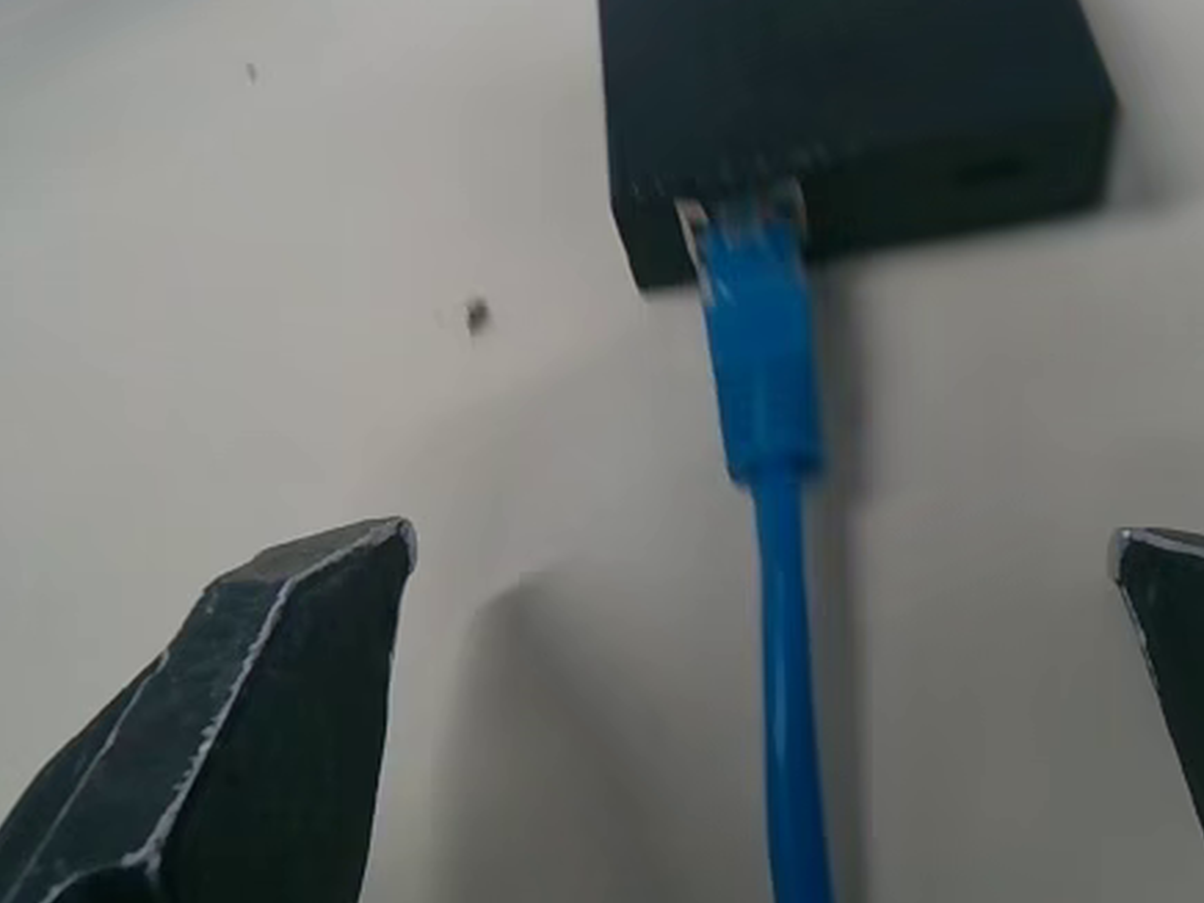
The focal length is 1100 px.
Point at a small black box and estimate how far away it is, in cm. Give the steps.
Pixel: (882, 45)
Edges: (609, 124), (1087, 23)
Apparent span = sqrt((1087 - 609)^2 + (124 - 23)^2) = 489 px
Actual span: about 5.6 cm
Distance = focal length * actual span / apparent span = 1100 * 5.6 / 489 = 12.6 cm
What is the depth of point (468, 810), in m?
0.104
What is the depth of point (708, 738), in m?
0.104
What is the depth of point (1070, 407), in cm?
11.7
